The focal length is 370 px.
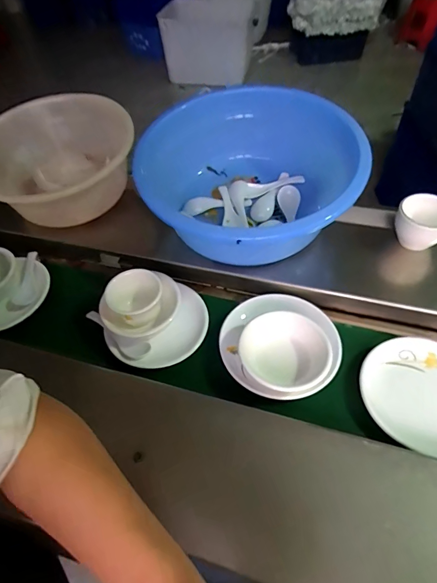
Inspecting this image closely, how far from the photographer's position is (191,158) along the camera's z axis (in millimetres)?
658

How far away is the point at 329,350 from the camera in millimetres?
460

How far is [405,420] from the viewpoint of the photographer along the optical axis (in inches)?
17.23

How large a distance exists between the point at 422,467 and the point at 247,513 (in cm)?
18.6

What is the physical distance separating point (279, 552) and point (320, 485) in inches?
2.86

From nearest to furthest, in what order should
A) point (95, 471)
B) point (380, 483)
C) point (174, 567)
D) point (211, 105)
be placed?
point (174, 567) → point (95, 471) → point (380, 483) → point (211, 105)

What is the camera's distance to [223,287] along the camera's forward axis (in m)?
0.586

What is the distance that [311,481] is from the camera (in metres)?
0.367

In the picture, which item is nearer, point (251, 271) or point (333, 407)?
point (333, 407)

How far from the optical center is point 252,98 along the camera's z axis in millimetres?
610

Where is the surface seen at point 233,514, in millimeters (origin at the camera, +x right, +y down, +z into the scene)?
(14, 219, 356)

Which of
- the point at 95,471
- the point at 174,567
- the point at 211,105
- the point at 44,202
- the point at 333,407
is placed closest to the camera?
the point at 174,567

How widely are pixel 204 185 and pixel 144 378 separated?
0.391m

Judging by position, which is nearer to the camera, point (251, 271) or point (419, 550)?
point (419, 550)

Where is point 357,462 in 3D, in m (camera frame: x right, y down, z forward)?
(0.142, 0.176, 0.380)

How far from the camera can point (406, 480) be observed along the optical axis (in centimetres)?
37.2

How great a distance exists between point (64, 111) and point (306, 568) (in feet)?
2.487

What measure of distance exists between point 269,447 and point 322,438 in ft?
0.191

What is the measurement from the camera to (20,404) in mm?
265

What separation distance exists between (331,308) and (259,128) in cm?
33.0

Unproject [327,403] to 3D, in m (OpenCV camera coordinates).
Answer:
(0.133, 0.137, 0.452)

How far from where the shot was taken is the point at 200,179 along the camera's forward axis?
686 millimetres

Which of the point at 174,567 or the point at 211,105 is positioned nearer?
the point at 174,567
